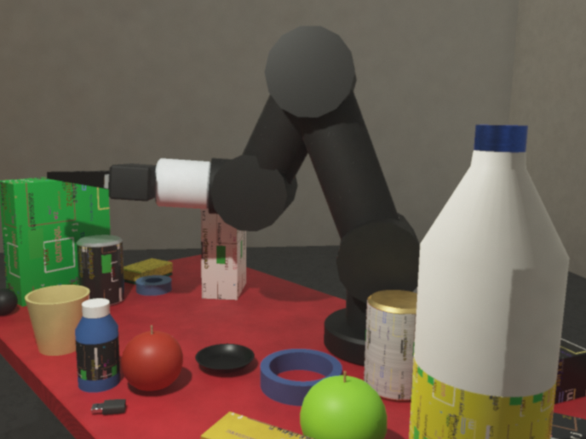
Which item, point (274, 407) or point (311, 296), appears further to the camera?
point (311, 296)

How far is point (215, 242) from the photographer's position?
0.917 metres

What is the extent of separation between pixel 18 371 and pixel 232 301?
1.137ft

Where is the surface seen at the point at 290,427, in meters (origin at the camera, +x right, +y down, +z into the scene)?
(-0.002, 0.215, 0.552)

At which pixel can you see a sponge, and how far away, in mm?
[146,270], 1010 mm

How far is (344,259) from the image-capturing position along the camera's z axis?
67.7cm

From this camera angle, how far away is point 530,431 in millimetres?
322

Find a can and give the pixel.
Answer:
[101, 267]

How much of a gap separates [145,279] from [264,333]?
304mm

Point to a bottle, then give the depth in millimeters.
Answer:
(488, 316), 308 millimeters

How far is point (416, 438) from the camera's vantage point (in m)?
0.356

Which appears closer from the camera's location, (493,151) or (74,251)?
(493,151)

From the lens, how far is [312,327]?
81.6cm

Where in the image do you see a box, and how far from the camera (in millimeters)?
(221, 258), 921 millimeters

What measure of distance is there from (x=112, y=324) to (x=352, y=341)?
0.975ft

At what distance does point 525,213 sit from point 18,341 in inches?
27.57

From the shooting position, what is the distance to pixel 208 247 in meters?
0.920

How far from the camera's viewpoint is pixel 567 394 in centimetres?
61.5

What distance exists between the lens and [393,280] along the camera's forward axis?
67.4 cm

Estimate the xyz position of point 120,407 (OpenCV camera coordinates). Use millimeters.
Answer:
(-184, 200, 566)
